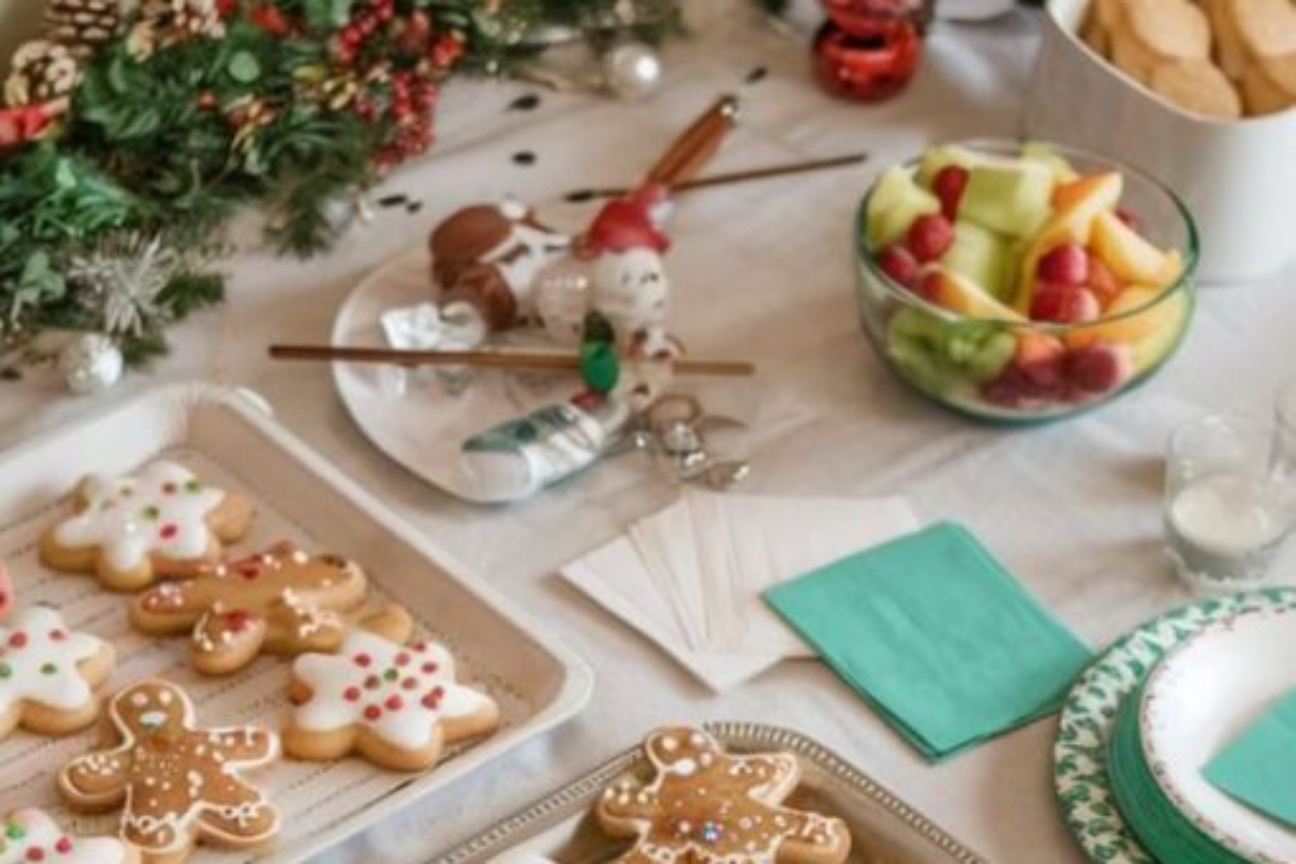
How long does the green napkin at 936,639 measure from end to end (m)? Leave out the unit.
0.14
Give me the width of the glass fruit bowl at 1022,278, please. Answer in m. Leave out the unit.
0.16
